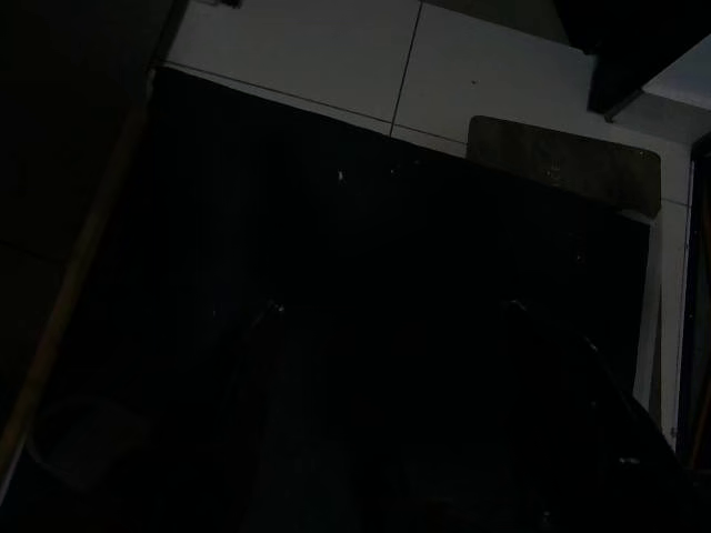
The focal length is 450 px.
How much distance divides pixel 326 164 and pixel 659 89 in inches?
24.13

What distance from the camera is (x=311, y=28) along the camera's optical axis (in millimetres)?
869

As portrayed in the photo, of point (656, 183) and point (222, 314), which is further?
point (656, 183)

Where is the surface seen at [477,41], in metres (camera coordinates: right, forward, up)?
(0.235, 0.914, 0.452)

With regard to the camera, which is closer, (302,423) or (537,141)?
(302,423)

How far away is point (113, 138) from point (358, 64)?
0.453 metres

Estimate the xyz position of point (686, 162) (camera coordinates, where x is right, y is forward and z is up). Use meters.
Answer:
(0.662, 0.920, 0.208)

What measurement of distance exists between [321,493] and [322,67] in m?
0.740

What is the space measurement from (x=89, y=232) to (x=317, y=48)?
52.2 cm

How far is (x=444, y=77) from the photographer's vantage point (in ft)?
2.899

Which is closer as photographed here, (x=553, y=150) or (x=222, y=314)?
(x=222, y=314)

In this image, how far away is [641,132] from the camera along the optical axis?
91.7 centimetres

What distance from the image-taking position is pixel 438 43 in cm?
90.0

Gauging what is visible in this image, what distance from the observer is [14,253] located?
1.740 ft

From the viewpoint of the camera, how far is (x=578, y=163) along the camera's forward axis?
2.883 feet

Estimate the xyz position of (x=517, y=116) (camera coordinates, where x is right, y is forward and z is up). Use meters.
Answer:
(0.305, 0.885, 0.292)

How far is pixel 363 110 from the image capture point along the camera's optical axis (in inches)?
33.23

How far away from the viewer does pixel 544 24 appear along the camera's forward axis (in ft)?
3.180

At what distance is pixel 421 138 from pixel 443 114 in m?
0.069

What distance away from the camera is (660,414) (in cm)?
79.8

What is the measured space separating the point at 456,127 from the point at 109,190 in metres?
0.618
